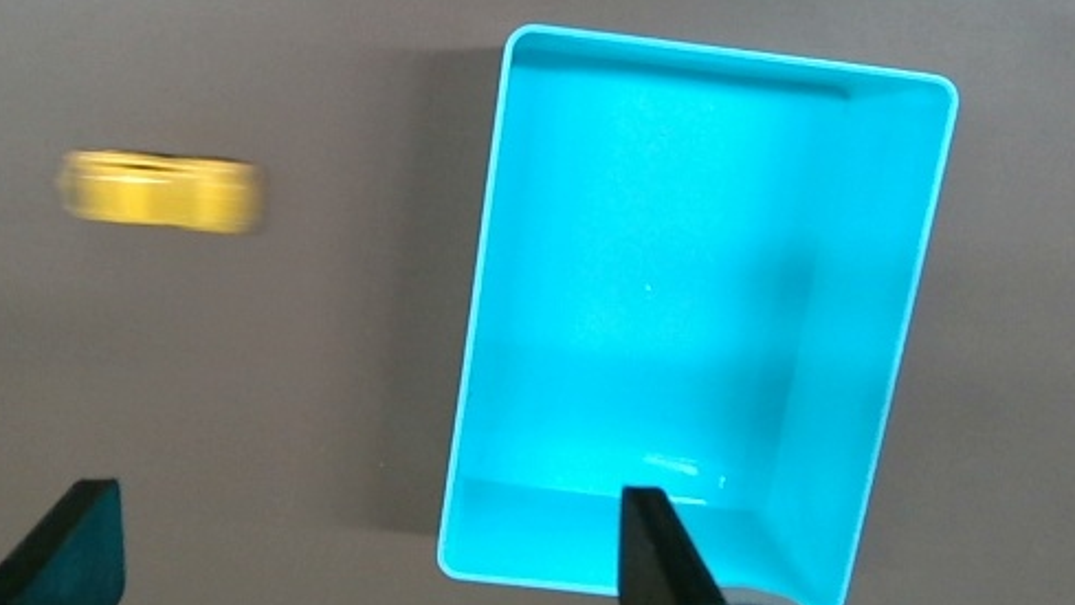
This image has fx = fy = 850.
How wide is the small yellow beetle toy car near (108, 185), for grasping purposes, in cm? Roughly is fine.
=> approx. 5 centimeters
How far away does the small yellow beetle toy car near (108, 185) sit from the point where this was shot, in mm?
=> approx. 562 millimeters
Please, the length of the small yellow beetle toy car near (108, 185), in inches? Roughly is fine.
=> approx. 5 inches
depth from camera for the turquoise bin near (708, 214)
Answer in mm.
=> approx. 560 millimeters
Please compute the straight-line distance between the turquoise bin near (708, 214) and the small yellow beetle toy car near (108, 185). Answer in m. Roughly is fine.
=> approx. 0.40 meters
